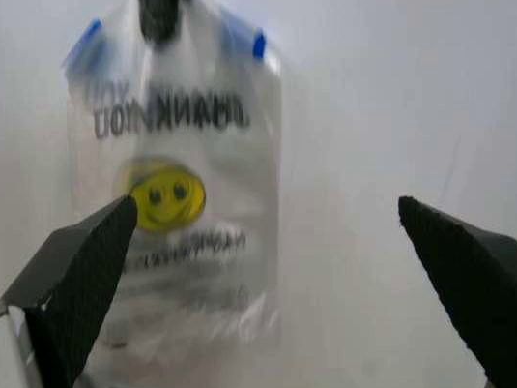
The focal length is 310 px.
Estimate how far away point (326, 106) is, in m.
0.436
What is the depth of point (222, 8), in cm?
41.4
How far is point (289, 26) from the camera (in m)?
0.417
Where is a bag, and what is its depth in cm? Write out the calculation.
Pixel: (173, 120)
Edge pixels: (72, 178), (276, 178)
Span in pixels = 276 - 72 = 204 px
True span: about 29.5 cm
Depth = focal length * true span / span in pixels = 310 * 29.5 / 204 = 44.8 cm
